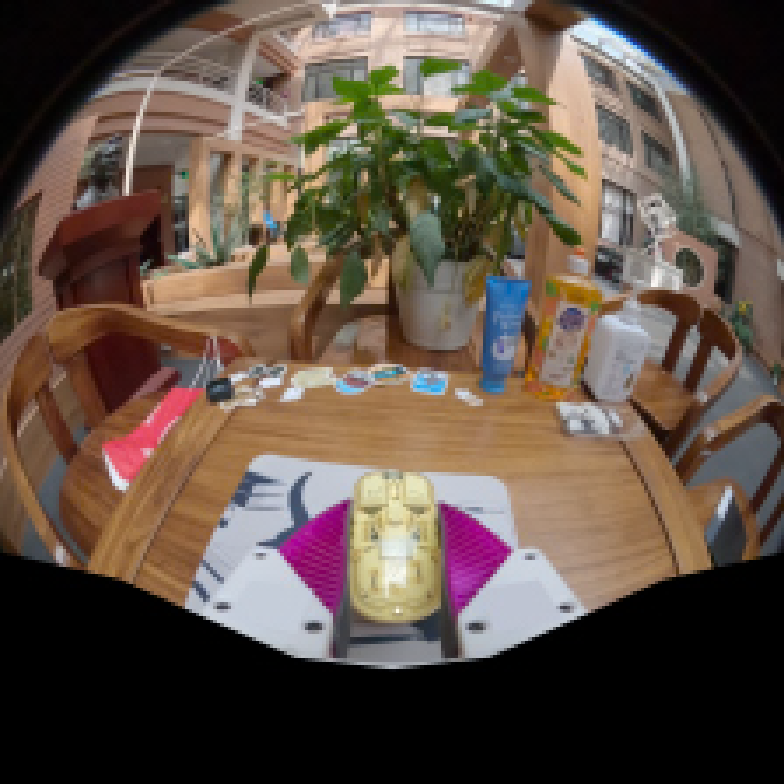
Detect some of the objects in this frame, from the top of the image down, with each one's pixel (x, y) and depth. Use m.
1. blue tube: [505, 299], 0.353 m
2. orange liquid bottle: [572, 306], 0.329 m
3. wooden chair: [376, 337], 0.959 m
4. white pump bottle: [617, 355], 0.354 m
5. sticker: [383, 372], 0.459 m
6. sticker: [313, 376], 0.445 m
7. sticker: [432, 383], 0.439 m
8. sticker: [351, 383], 0.433 m
9. clear plastic packet: [575, 418], 0.352 m

